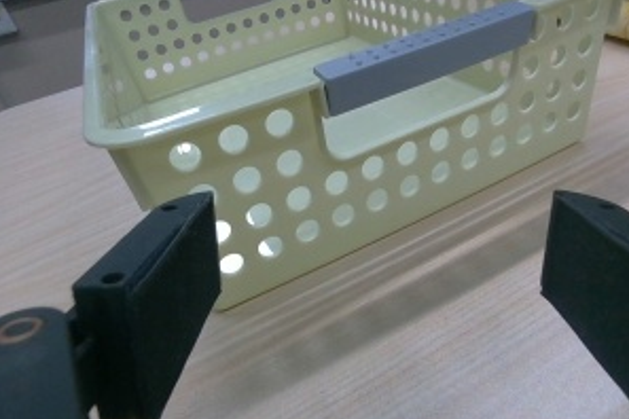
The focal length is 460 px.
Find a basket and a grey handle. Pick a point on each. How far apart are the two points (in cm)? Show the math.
Basket: at (339, 104), depth: about 13.6 cm
Grey handle: at (424, 56), depth: about 14.1 cm
Gap in the image plane: about 3.0 cm
Depth gap = 14.1 - 13.6 = 0.5 cm
Straight-line distance = sqrt(gap in the image plane^2 + depth gap^2) = sqrt(3.0^2 + 0.5^2) = 3.0 cm
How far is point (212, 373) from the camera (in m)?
0.154
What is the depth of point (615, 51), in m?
0.309
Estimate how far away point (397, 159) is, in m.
0.173
